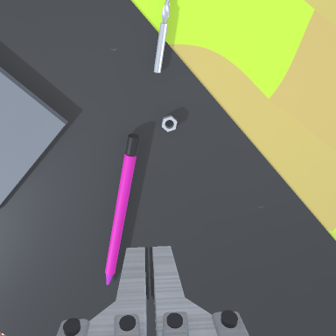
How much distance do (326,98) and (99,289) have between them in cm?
24.4

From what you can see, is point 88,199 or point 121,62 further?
point 88,199

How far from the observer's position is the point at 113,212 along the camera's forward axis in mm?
221

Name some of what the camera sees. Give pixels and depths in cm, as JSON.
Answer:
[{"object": "nut", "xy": [172, 127], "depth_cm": 19.2}, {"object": "pen", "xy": [121, 204], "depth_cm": 20.8}]

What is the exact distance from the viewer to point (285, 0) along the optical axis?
0.169 meters

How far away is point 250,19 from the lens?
172 millimetres

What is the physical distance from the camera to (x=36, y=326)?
0.270 metres

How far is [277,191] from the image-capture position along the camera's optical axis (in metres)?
0.222

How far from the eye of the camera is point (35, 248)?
0.760 ft

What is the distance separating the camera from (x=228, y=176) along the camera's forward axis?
21.4 cm

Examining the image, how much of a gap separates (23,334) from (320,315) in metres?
0.301

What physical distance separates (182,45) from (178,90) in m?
0.027

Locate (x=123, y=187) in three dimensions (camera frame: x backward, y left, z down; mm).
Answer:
(-203, 34, 15)

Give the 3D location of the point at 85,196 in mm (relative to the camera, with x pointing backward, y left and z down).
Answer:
(-214, 65, 22)

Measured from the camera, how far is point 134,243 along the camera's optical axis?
0.235 meters

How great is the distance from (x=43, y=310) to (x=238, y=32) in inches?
11.50

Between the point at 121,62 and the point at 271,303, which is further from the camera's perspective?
the point at 271,303
